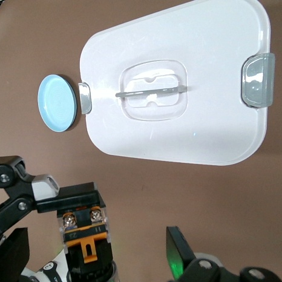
Q1. Measure the sideways offset of the orange switch at x=84, y=232 from the jaws. In cm, please. Positive means right.
A1. -0.6

Q2. Depth reading at the orange switch at x=84, y=232 (cm)?
A2. 13.3

